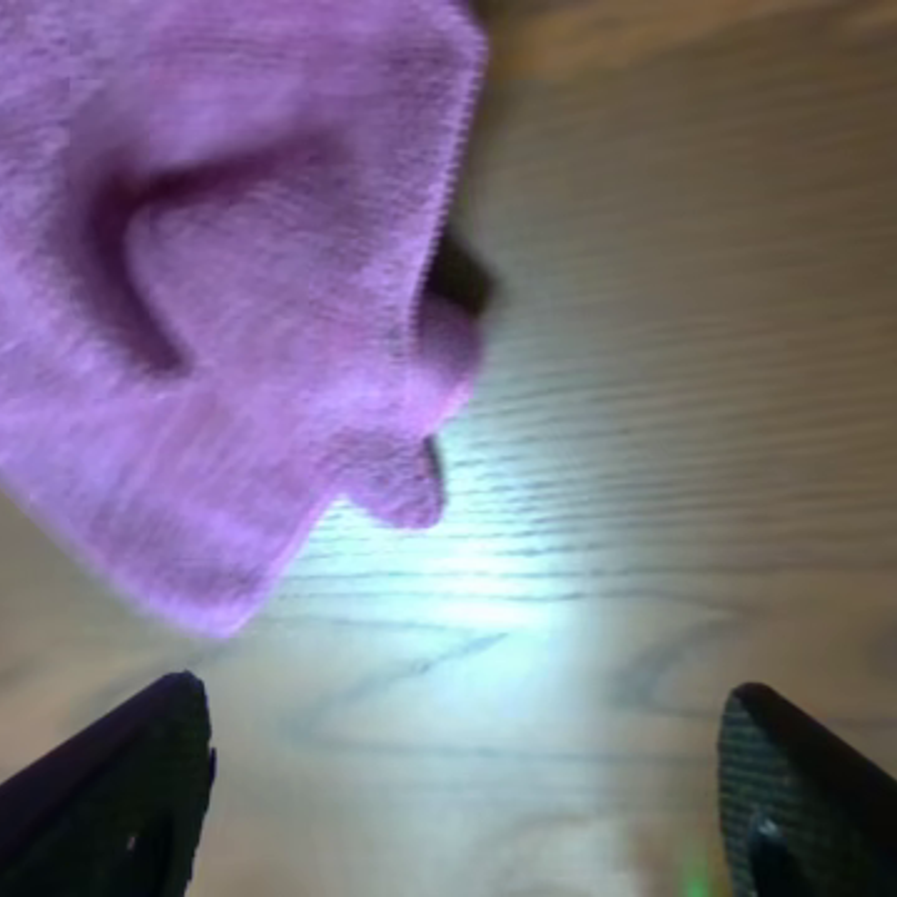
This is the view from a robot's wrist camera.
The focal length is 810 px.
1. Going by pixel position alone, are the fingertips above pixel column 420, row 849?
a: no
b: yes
b: yes
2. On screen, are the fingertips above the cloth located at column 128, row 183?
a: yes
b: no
b: no
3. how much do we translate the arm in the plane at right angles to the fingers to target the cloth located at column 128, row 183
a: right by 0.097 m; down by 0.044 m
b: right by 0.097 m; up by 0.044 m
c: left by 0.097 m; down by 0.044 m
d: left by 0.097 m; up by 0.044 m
d: left by 0.097 m; up by 0.044 m
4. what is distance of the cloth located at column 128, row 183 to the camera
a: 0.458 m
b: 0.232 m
b: 0.232 m
